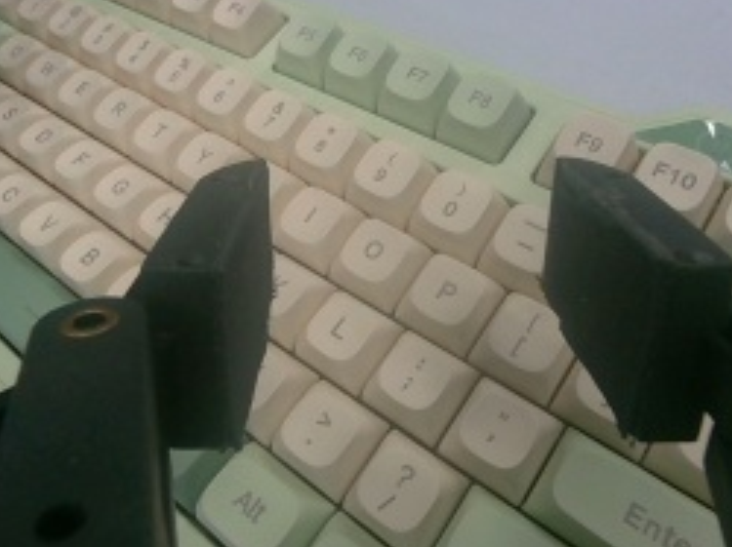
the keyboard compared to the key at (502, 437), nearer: the key
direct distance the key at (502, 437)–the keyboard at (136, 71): 0.15 m
